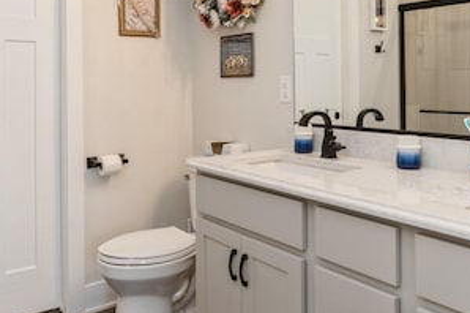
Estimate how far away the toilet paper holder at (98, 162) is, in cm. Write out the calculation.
Edges: (86, 163), (129, 159)
Physical size ≈ 23.1 cm
Size in pixels = √((129 − 86)² + (163 − 159)²) = 43 px
Focal length ≈ 470 px
Distance from the camera = focal length × physical size / size in pixels = 470 × 23.1 / 43 = 252.5 cm
